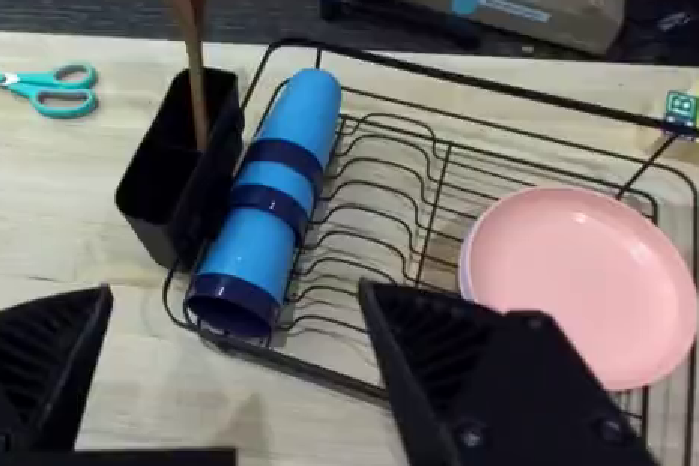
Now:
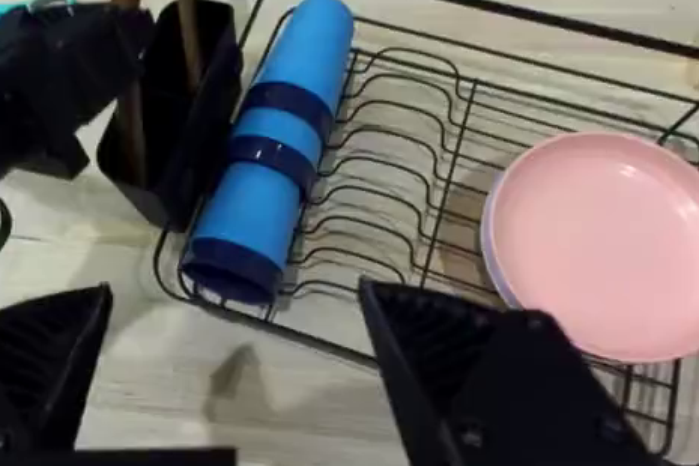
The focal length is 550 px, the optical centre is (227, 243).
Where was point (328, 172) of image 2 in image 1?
[320, 220]
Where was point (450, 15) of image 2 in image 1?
[426, 87]
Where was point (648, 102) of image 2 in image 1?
[604, 163]
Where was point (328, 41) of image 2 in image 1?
[319, 106]
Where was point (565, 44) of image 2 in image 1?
[529, 113]
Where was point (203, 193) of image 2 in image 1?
[207, 236]
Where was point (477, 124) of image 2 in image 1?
[453, 180]
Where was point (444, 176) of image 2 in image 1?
[425, 225]
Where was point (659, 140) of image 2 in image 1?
[616, 196]
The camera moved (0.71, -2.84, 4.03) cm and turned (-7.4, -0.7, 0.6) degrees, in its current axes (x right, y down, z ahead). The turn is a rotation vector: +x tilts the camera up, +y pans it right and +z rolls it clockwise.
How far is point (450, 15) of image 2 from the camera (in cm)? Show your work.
In image 1: (426, 87)
Lens distortion: small
With the camera's turn undone = (426, 87) rotated by (7.4, 0.7, -0.6) degrees = (441, 4)
Parallax in y = 4 - 15 = -11 px
Pixels from centre = 4 - 243 = -239 px
Depth = (focal length * move down - pixels from centre * move ahead) / parallax = (550 * (-2.84) - (-239) * 4.03) / (-11) = (-1562 - (-963.17)) / (-11) = -598.83 / (-11) = 54.4 cm
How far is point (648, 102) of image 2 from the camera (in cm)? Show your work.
In image 1: (604, 163)
Lens distortion: small
With the camera's turn undone = (604, 163) rotated by (7.4, 0.7, -0.6) degrees = (624, 83)
Parallax in x = 624 - 648 = -24 px
Pixels from centre = 624 - 227 = 397 px
Depth = (focal length * move right - pixels from centre * move ahead) / parallax = (550 * 0.71 - 397 * 4.03) / (-24) = (390.5 - 1599.91) / (-24) = -1209.41 / (-24) = 50.4 cm
